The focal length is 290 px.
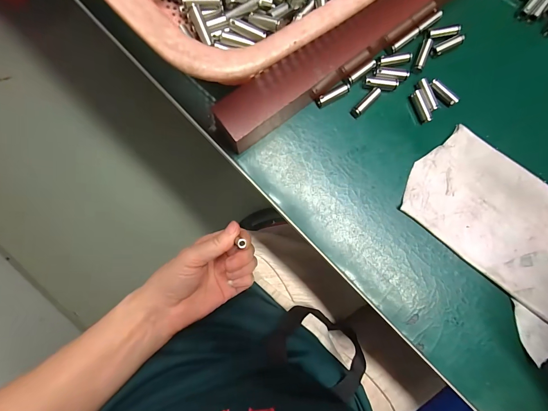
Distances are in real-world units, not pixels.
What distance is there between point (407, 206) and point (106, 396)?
274 millimetres

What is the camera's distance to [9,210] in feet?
2.71

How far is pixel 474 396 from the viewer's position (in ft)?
0.69

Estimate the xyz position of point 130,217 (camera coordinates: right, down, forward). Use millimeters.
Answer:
(-500, 40, 1001)

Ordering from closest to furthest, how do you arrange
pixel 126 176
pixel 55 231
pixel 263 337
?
pixel 263 337 < pixel 55 231 < pixel 126 176

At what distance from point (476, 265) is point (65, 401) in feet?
1.05

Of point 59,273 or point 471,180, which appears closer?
point 471,180

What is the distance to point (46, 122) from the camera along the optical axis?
85.0 centimetres

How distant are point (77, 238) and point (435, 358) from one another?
1.02 meters

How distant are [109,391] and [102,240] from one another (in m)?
0.85

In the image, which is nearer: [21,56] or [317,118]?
[317,118]

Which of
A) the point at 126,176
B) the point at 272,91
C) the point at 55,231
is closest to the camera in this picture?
the point at 272,91

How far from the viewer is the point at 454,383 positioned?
0.693 feet

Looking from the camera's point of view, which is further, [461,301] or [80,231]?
[80,231]

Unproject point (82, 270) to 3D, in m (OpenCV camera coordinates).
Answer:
(-0.611, 0.208, 0.915)

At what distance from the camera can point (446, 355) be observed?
0.700ft

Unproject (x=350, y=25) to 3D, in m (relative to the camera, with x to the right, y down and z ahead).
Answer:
(0.047, -0.112, 0.179)

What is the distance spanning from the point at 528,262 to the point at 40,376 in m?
0.37

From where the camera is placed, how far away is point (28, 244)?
850 millimetres

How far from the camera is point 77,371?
0.720 ft

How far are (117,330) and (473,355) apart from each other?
27.7 cm

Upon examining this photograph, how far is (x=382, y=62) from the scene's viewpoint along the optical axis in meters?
0.21

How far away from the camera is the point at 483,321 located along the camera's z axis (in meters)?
0.22
